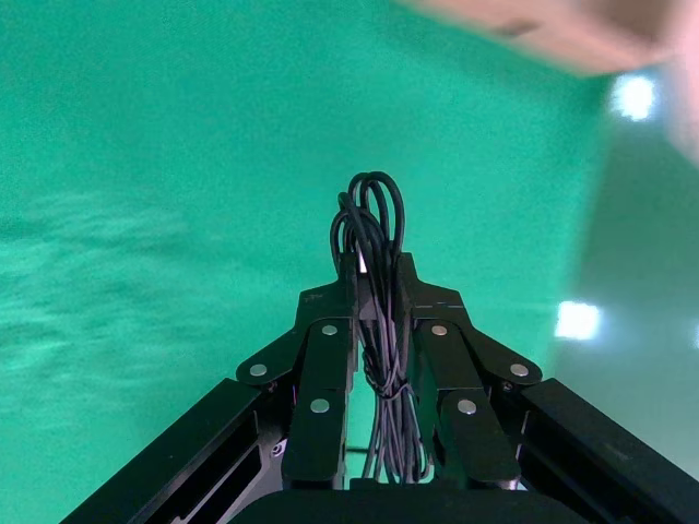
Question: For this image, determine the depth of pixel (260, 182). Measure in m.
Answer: ~0.28 m

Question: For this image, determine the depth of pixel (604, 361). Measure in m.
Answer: ~0.40 m

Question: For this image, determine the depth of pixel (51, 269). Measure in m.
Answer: ~0.25 m

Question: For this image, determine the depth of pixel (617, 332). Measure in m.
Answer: ~0.40 m

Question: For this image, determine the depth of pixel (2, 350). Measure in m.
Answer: ~0.25 m

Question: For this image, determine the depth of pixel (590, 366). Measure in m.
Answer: ~0.39 m

